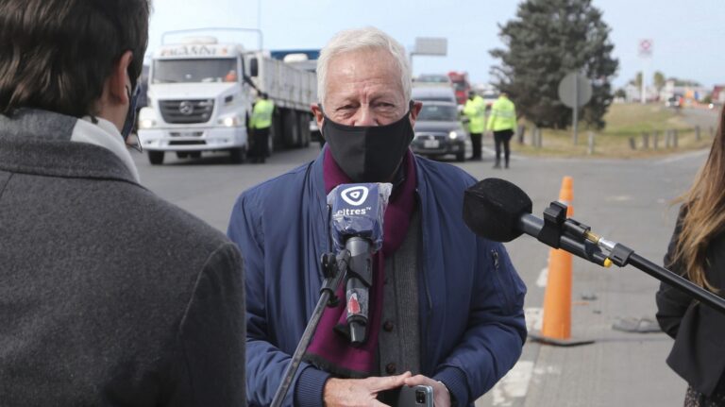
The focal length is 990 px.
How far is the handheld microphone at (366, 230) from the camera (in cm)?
236.5
